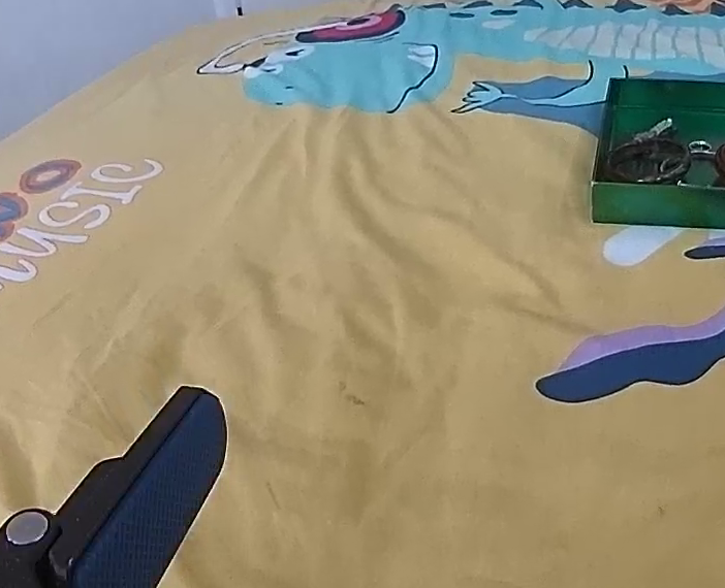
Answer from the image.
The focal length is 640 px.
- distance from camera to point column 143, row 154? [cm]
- 71.8 centimetres
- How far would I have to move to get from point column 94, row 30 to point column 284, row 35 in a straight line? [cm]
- 125.5 centimetres
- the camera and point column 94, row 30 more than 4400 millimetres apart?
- no
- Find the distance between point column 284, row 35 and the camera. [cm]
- 108.2 centimetres
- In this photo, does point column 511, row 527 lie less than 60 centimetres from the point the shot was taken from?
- yes
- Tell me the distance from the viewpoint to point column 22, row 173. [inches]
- 30.0 inches
